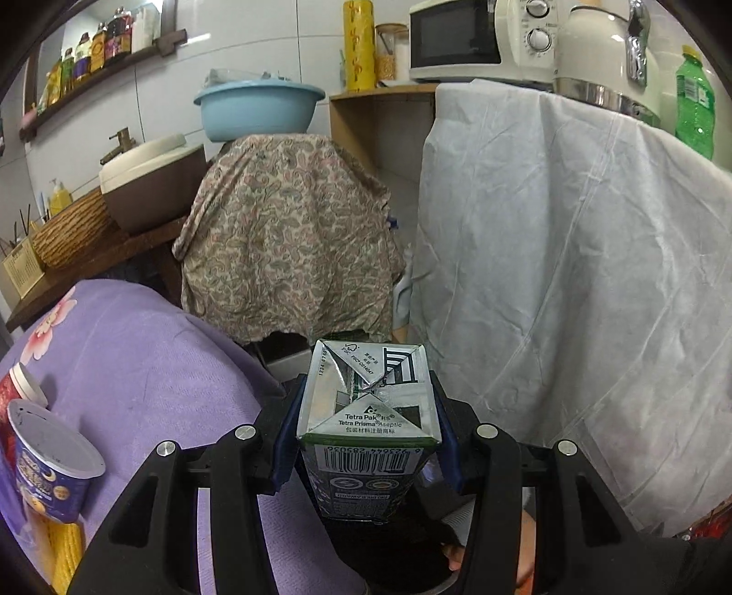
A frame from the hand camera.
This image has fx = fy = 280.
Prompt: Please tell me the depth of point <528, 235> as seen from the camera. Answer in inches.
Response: 12.9 in.

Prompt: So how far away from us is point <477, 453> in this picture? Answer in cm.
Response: 6.8 cm.

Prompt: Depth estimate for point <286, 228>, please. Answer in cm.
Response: 58.9 cm.

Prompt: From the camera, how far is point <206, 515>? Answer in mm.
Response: 97 mm.

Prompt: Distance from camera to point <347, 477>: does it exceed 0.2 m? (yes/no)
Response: No.

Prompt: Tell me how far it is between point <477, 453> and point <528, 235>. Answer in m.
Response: 0.348 m.

